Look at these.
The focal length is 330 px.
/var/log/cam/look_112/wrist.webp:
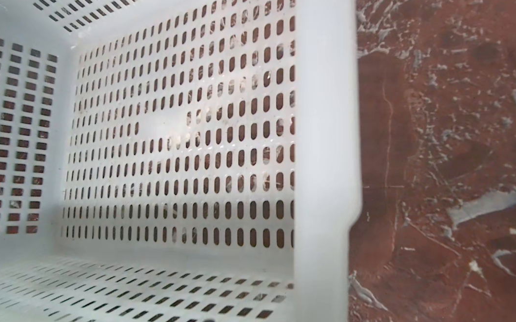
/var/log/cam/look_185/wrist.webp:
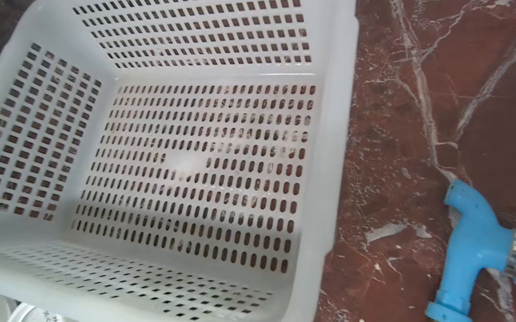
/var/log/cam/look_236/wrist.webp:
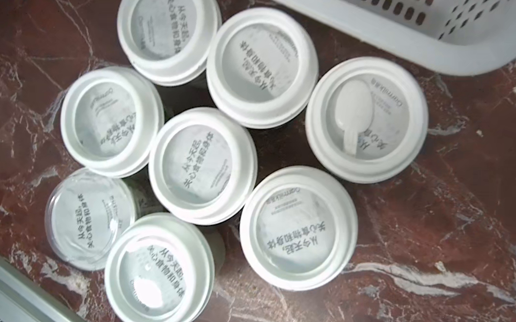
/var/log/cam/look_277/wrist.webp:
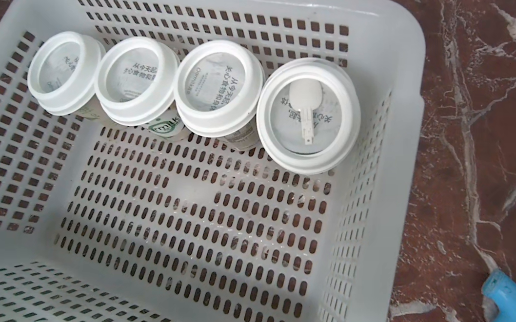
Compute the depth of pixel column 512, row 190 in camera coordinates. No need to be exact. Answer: Roughly 25 cm from the viewpoint.
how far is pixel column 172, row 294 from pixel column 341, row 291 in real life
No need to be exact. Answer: Just about 16 cm.
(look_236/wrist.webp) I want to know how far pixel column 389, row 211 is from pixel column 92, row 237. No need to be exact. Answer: 23 cm
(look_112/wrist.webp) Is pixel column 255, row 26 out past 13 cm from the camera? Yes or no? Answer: Yes.
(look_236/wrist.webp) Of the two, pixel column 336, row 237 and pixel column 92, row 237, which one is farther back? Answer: That would be pixel column 92, row 237.
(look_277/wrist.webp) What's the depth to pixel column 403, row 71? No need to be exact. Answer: Maybe 19 cm.
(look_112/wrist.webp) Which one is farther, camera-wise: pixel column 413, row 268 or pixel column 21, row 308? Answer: It's pixel column 21, row 308.
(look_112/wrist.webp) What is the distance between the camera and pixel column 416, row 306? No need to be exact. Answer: About 16 cm.
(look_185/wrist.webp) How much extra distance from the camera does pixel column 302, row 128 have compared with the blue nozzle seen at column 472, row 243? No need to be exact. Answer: That's about 10 cm.
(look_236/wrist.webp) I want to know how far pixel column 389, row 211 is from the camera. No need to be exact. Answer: It's about 26 cm away.
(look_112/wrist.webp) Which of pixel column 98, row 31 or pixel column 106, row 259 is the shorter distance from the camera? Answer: Pixel column 106, row 259, by the look of it.
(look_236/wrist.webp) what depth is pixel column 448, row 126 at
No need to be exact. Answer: The depth is 25 cm.
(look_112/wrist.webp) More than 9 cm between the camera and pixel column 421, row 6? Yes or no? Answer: Yes.
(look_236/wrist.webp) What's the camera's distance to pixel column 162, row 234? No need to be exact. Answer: Roughly 22 cm from the viewpoint.
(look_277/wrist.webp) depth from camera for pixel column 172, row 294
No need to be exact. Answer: Depth: 29 cm.
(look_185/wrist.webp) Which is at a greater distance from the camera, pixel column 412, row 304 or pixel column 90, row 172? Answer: Pixel column 90, row 172.
